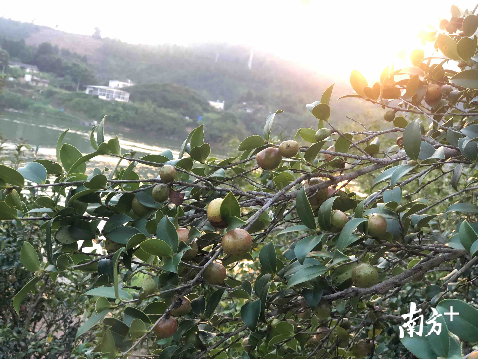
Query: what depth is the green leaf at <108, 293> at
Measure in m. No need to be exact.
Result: around 0.49 m
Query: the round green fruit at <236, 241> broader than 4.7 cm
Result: no
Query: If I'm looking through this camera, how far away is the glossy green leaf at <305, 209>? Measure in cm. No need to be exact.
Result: around 56 cm
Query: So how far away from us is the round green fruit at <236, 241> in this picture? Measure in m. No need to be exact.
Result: around 0.53 m
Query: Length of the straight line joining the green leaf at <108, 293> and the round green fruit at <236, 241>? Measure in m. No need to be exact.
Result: around 0.15 m
